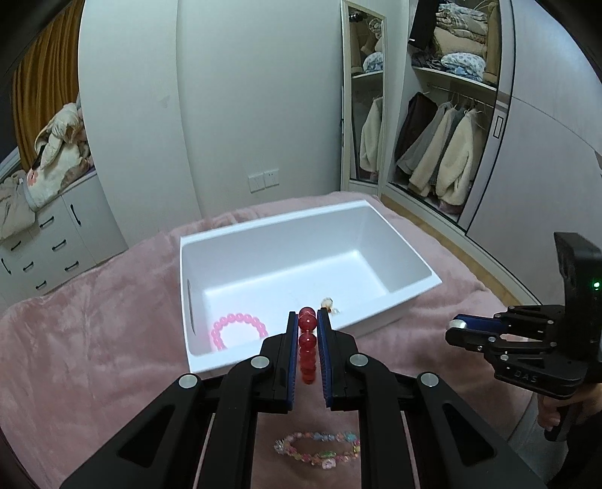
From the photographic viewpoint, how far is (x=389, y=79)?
1.079m

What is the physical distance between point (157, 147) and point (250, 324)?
0.772 metres

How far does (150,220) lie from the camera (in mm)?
818

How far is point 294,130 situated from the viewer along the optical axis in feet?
3.495

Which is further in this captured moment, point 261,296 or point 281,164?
point 281,164

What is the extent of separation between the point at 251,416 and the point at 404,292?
0.706 ft

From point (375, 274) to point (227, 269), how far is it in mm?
237

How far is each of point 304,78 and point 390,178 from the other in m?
1.059

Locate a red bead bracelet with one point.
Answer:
(307, 344)

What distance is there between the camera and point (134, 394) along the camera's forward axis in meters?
0.206

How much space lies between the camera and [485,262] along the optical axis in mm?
1161

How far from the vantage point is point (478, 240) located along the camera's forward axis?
1180mm

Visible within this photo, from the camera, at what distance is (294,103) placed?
3.145ft

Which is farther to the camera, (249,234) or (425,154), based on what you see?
(425,154)

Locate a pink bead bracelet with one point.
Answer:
(239,329)

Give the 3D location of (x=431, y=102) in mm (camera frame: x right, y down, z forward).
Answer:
(942, -1153, 1208)

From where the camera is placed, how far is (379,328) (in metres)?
0.298

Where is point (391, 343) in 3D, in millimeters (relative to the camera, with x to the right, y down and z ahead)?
(118, 112, 278)

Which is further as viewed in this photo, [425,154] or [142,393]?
[425,154]

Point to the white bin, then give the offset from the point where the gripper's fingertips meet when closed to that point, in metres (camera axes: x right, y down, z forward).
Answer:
(380,320), offset (0.097, 0.041, 0.139)

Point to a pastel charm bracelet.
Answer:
(318, 448)
